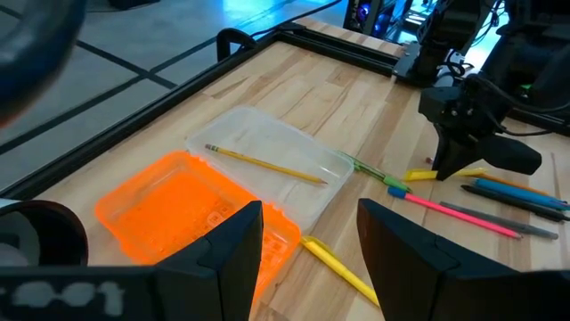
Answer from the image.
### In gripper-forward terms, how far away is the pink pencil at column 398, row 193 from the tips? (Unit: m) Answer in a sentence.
In the gripper's forward direction, the gap from the tips to the pink pencil at column 398, row 193 measures 0.277 meters.

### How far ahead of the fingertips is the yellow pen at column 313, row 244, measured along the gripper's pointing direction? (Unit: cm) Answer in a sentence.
Projected onto the approach axis, the distance from the fingertips to the yellow pen at column 313, row 244 comes to 19.4 centimeters.

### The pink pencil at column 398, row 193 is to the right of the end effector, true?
yep

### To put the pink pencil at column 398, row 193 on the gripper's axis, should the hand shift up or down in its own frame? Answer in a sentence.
In the end effector's frame, the vertical direction toward the pink pencil at column 398, row 193 is down.

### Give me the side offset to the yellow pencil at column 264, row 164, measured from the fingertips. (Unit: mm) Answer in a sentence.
I need to move sideways to line up with the yellow pencil at column 264, row 164, and the move is 45 millimeters left.

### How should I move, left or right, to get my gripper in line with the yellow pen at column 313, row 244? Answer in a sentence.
The yellow pen at column 313, row 244 lies to the gripper's right.

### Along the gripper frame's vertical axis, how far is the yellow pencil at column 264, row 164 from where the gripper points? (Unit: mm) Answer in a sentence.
The gripper's vertical error to the yellow pencil at column 264, row 164, expressed in its own frame, is 93 millimeters down.

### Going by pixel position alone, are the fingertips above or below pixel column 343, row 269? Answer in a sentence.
In the photo, the fingertips are above pixel column 343, row 269.

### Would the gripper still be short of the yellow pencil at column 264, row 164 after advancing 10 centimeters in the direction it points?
yep

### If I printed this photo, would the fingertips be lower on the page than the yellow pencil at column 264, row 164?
Yep.

